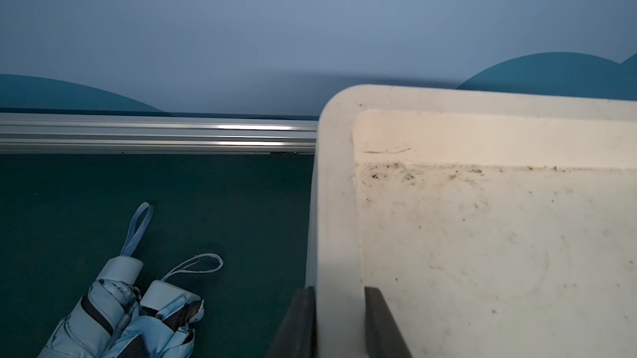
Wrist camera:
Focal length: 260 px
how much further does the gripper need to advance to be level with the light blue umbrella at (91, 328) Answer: About 0.080m.
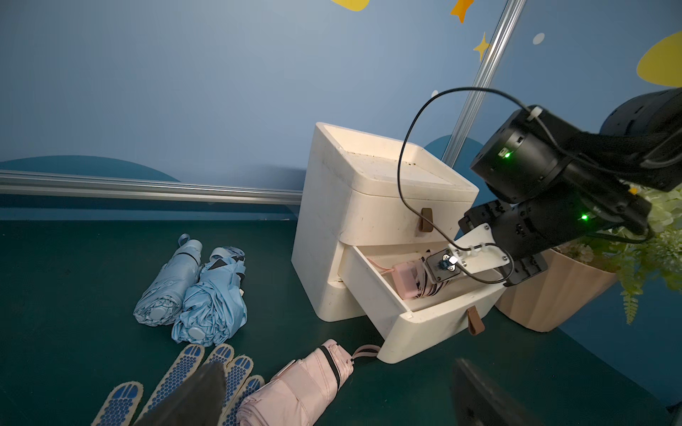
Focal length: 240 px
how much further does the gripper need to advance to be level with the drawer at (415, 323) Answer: About 0.133m.
